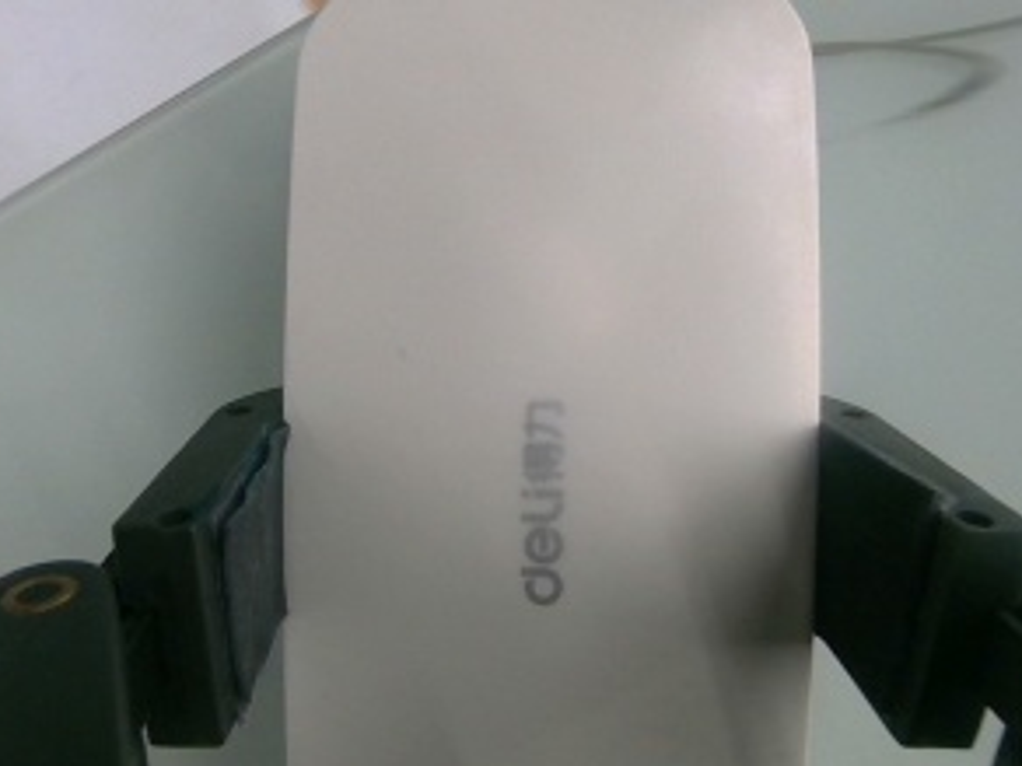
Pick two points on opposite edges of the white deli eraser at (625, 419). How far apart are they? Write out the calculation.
Real size: about 6.0 cm
Opposite edges: (292, 419), (817, 419)
Size in the image = 817 - 292 = 525 px
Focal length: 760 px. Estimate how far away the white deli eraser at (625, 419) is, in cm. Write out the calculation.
Distance from the camera = focal length * real size / size in the image = 760 * 6.0 / 525 = 8.7 cm
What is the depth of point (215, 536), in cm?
6.9
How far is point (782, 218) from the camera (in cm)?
8.6
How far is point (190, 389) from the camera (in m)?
0.117
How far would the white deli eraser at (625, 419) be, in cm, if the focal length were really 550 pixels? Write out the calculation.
Distance from the camera = focal length * real size / size in the image = 550 * 6.0 / 525 = 6.3 cm
